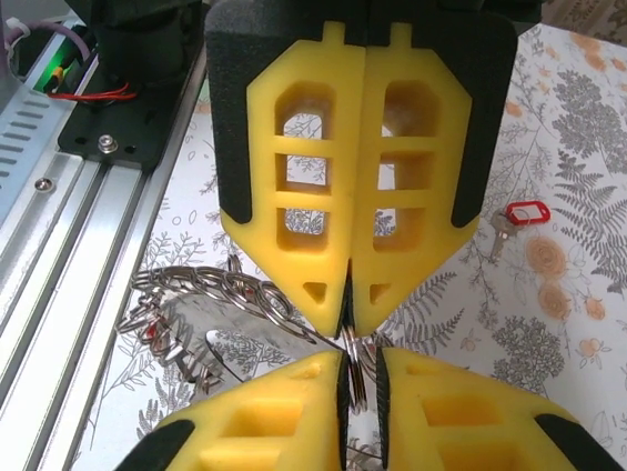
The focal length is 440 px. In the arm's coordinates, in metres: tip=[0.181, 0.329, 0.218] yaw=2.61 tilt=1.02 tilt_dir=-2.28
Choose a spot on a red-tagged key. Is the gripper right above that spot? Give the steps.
Red-tagged key: pixel (528, 212)
Spot straight below the gripper: (272, 437)
Gap right in the picture ≈ 0.217 m
Gap up in the picture ≈ 0.182 m
Picture right, in the arm's axes = (cos(yaw), sin(yaw)) = (cos(2.61), sin(2.61)) = (-0.862, 0.507)
Picture up, in the arm's axes = (-sin(yaw), cos(yaw)) = (-0.507, -0.862)
Move = gap right · picture right + gap up · picture up = 0.217 · (-0.862, 0.507) + 0.182 · (-0.507, -0.862) = (-0.279, -0.047) m
Goal = tip + move = (0.181, 0.329) + (-0.279, -0.047) = (-0.098, 0.282) m
Distance to move = √((-0.279)² + (-0.047)²) = 0.283 m
Lined up (within 0.02 m)? 0.283 ≥ 0.02, so no
